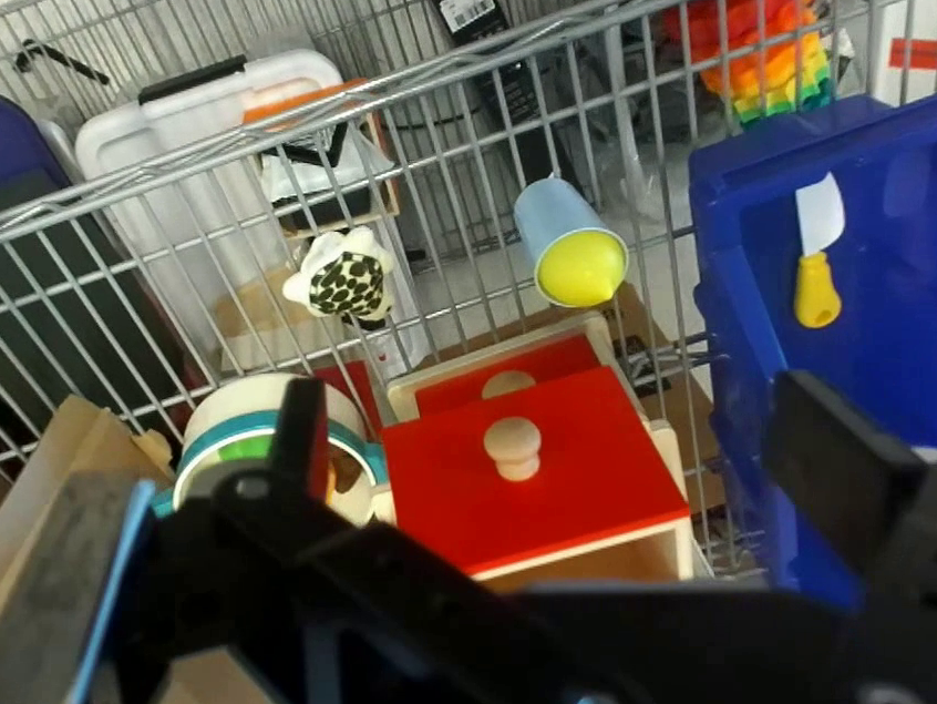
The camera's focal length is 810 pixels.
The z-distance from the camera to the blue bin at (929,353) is 460 mm.
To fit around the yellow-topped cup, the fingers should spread 41 mm.
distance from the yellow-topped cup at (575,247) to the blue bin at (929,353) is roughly 225 mm
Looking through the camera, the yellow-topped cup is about 406 mm away.
